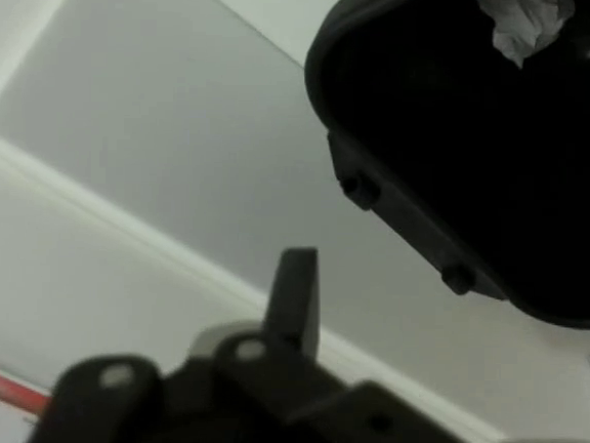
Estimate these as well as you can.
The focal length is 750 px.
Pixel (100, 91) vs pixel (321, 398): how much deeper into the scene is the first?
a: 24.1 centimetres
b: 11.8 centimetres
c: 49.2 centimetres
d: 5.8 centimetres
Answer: a
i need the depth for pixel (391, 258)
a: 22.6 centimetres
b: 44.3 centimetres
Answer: b
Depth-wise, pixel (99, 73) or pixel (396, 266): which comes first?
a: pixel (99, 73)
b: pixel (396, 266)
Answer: a
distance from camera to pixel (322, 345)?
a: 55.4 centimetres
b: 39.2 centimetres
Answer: b
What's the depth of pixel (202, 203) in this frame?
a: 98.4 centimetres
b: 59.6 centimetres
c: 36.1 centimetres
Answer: c
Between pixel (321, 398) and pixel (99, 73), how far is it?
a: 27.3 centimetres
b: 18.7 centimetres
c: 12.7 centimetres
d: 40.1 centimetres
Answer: a
